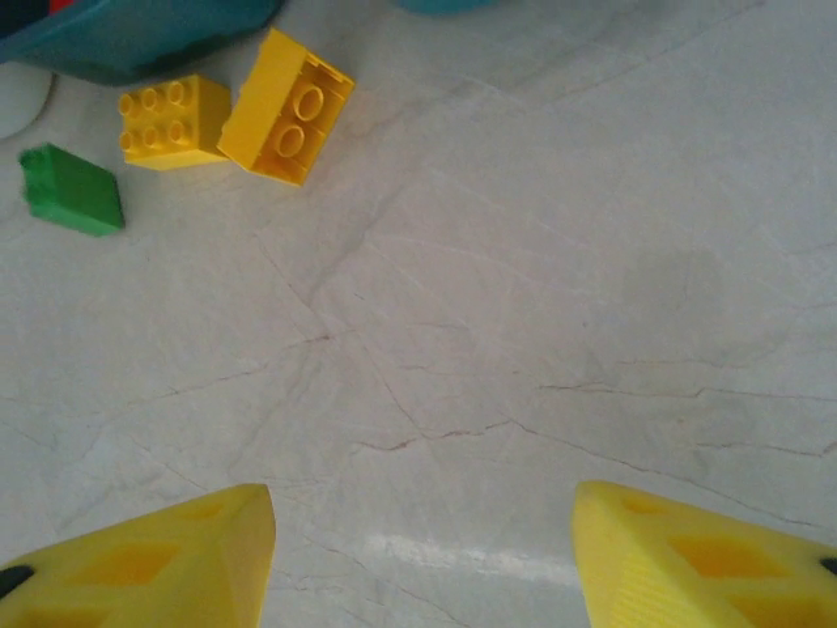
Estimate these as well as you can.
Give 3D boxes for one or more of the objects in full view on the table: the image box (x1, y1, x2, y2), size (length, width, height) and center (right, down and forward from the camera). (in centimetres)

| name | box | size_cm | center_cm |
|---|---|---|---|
| yellow toy block | [218, 29, 354, 186] | [4.7, 2.0, 3.2] | [-4.9, -7.6, 19.7] |

